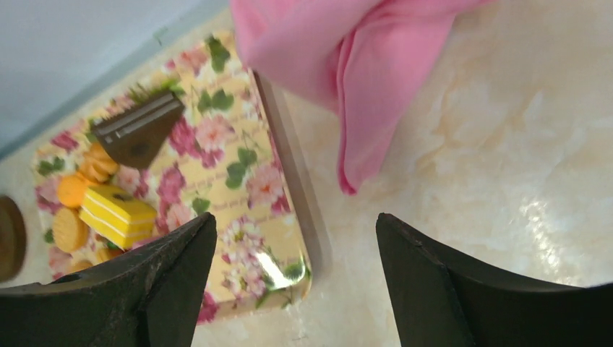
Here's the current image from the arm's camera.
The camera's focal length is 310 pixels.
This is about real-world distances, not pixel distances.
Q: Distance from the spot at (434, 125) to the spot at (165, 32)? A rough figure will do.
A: ~10 inches
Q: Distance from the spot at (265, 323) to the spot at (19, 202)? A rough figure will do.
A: ~14 inches
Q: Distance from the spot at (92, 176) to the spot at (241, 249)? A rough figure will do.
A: ~7 inches
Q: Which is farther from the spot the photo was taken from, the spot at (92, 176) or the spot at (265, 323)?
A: the spot at (92, 176)
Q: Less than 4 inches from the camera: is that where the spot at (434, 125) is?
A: no
